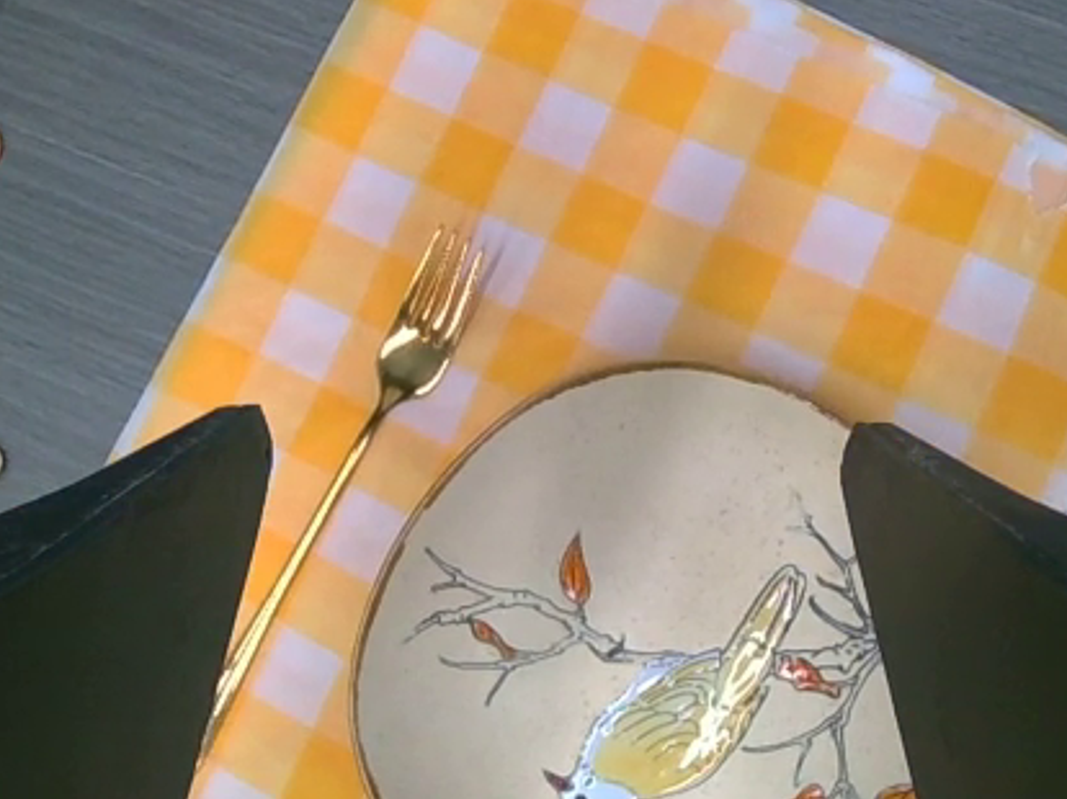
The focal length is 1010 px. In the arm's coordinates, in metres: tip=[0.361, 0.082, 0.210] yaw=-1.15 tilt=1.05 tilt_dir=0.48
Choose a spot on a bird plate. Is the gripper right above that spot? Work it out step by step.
Bird plate: at (643, 552)
Where the gripper would land: (622, 472)
Error right in the picture ≈ 0.005 m
Error up in the picture ≈ -0.025 m
Picture right, in the arm's axes = (cos(yaw), sin(yaw)) = (cos(-1.15), sin(-1.15)) = (0.408, -0.913)
Picture up, in the arm's axes = (-sin(yaw), cos(yaw)) = (0.913, 0.408)
Move = error right × picture right + error up × picture up = 0.005 × (0.408, -0.913) + (-0.025) × (0.913, 0.408) = (-0.021, -0.015) m
New position = tip + move = (0.361, 0.082) + (-0.021, -0.015) = (0.340, 0.067) m
Distance to move = √((-0.021)² + (-0.015)²) = 0.026 m
Lined up (within 0.02 m)? 0.026 ≥ 0.02, so no
